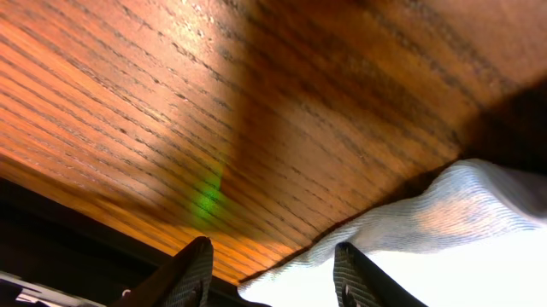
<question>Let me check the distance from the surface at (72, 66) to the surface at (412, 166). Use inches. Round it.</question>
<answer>about 3 inches</answer>
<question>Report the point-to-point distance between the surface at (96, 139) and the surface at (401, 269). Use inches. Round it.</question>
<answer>about 4 inches</answer>
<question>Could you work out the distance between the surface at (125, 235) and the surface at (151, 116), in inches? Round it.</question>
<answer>about 3 inches</answer>
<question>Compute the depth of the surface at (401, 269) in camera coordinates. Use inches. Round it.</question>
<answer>about 4 inches</answer>
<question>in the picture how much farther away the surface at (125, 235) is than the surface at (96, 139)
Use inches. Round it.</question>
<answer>about 2 inches</answer>
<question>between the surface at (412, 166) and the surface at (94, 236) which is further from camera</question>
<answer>the surface at (94, 236)</answer>
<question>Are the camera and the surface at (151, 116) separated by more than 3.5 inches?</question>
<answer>no</answer>
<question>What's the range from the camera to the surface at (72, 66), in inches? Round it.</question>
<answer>about 2 inches</answer>
